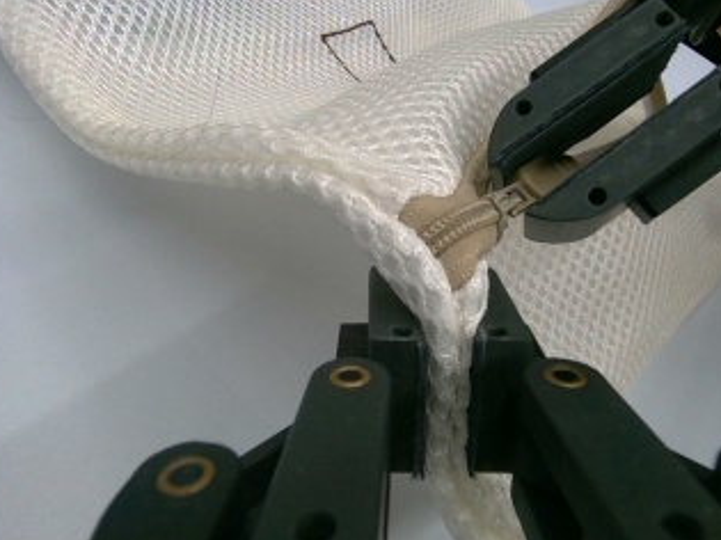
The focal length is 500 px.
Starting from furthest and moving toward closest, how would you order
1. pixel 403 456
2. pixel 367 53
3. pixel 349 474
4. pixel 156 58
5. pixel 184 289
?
pixel 367 53
pixel 156 58
pixel 184 289
pixel 403 456
pixel 349 474

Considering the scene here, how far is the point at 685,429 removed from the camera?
0.532 ft

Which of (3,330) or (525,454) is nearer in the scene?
(525,454)

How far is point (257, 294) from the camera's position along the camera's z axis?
14.1cm

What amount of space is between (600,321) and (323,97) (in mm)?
132

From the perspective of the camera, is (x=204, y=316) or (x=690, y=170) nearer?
(x=690, y=170)

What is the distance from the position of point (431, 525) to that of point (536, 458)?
62mm

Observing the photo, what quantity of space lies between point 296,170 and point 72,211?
8.7 centimetres

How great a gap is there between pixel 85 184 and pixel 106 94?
0.085 feet

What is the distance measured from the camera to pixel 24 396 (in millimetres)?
108

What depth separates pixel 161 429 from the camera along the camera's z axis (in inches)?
4.43

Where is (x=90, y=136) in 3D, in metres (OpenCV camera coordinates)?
(-0.055, -0.027, 0.103)

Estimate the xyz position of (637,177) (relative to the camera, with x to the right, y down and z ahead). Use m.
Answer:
(0.050, -0.017, 0.087)

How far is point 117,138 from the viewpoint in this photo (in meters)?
0.10

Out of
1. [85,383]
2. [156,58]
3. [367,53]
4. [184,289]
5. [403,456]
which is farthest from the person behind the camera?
[367,53]

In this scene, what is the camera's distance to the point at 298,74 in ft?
0.64

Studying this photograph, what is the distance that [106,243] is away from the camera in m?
0.14

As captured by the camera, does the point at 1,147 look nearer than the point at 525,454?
No

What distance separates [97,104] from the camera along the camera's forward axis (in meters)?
0.12

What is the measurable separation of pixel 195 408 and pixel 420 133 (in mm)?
80

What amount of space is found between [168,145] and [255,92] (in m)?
0.10

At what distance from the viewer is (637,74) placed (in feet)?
0.31

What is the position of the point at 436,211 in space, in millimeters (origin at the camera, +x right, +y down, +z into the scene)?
(13, -10, 85)
